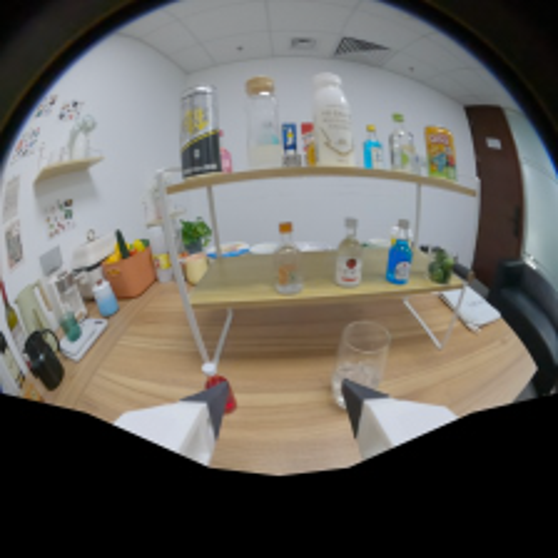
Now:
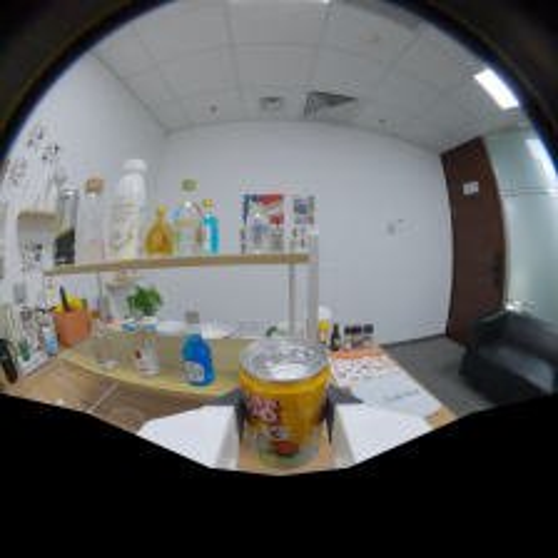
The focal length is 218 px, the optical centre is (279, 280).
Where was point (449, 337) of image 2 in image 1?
[476, 273]
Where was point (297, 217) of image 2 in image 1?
hidden
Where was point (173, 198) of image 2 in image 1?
hidden
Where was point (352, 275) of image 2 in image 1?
[390, 202]
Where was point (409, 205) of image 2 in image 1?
hidden
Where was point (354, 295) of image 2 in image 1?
[392, 221]
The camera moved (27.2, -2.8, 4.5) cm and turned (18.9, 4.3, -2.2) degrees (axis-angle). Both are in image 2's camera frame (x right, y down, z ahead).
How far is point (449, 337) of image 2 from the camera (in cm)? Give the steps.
In image 1: (476, 273)
Lens distortion: too large to triangulate
Depth ≈ 218.1 cm
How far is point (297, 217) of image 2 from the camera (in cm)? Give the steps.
In image 1: hidden, so can't triangulate
Depth ≈ 202.6 cm
